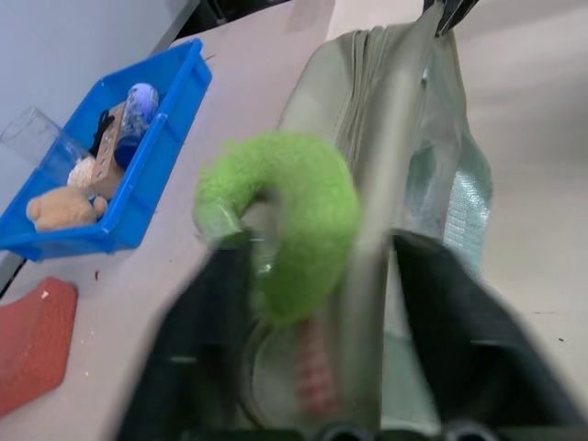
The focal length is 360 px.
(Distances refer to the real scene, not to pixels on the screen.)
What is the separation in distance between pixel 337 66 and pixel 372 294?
0.374 ft

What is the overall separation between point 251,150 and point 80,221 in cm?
42.2

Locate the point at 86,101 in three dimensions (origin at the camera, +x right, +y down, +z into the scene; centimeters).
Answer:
(-36.6, -21.5, 63.2)

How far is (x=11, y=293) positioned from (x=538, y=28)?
2.329 ft

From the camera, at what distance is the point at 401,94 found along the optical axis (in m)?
0.128

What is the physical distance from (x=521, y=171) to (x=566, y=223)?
0.054 meters

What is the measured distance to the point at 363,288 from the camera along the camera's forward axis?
9.9 cm

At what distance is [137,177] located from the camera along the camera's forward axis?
1.399ft

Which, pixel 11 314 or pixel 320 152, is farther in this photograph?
pixel 11 314

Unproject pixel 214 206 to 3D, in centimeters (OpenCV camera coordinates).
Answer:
(-2.5, -0.5, 11.5)

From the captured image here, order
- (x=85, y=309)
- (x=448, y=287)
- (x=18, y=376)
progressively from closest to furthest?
1. (x=448, y=287)
2. (x=18, y=376)
3. (x=85, y=309)

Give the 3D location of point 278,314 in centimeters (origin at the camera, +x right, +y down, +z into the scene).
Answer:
(-0.5, 2.7, 10.5)

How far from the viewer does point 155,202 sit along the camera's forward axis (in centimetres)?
46.0

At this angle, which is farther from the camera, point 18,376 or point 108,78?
point 108,78

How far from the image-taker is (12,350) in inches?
14.20

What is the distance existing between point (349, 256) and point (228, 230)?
3.7cm

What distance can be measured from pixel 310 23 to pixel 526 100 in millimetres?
377

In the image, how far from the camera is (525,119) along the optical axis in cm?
30.3

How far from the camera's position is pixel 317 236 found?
9.7 centimetres

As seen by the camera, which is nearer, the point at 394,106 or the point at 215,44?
the point at 394,106

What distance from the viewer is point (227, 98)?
54.2 cm

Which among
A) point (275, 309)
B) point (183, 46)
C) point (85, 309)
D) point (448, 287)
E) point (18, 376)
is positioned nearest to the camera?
point (448, 287)

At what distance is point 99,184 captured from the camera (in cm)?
49.9
